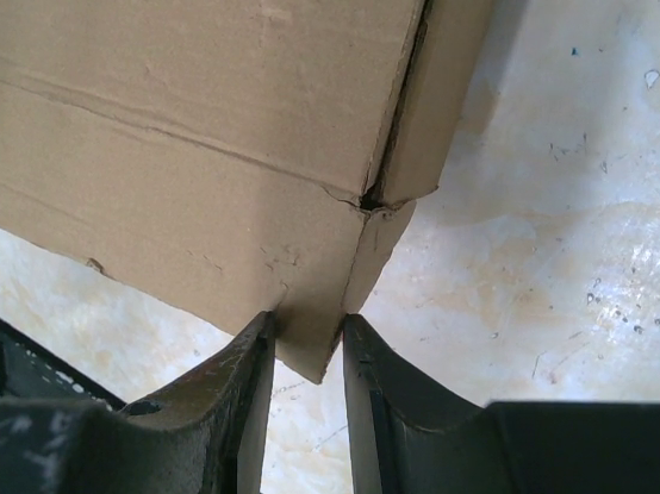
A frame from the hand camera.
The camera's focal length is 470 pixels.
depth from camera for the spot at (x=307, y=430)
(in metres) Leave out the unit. 0.280
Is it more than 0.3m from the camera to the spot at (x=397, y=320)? no
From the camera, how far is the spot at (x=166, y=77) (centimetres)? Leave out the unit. 14.3
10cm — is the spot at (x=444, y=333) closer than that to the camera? no
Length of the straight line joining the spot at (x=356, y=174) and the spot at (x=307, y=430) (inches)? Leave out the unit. 8.1
